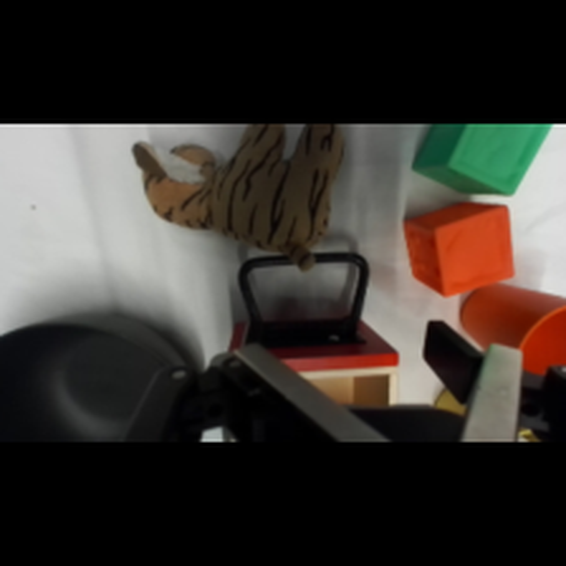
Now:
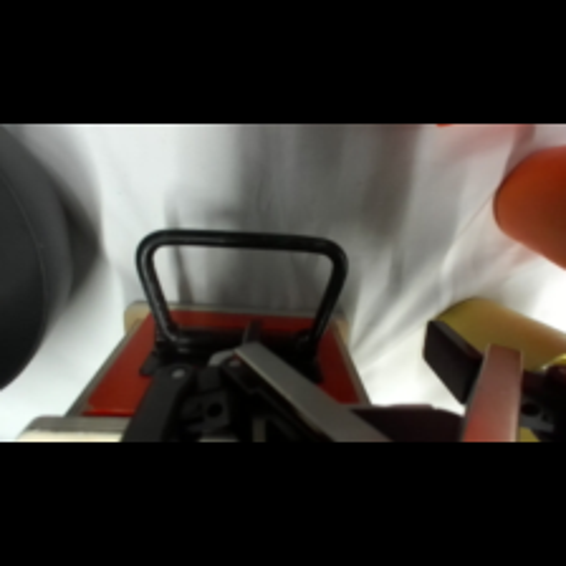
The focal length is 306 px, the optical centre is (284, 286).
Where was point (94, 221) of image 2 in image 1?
hidden
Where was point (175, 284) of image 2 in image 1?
hidden
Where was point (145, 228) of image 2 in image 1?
hidden
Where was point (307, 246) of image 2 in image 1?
moved
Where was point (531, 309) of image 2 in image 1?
hidden
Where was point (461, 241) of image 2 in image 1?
hidden
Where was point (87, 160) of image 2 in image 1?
[201, 345]
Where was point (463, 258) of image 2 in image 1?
hidden
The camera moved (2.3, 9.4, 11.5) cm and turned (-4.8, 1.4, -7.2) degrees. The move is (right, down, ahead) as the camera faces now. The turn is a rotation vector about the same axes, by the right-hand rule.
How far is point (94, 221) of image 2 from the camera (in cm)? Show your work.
Match in image 1: hidden, so can't triangulate
Estimated depth ≈ 19.0 cm
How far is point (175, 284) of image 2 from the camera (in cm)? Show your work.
Match in image 1: hidden, so can't triangulate
Estimated depth ≈ 20.8 cm
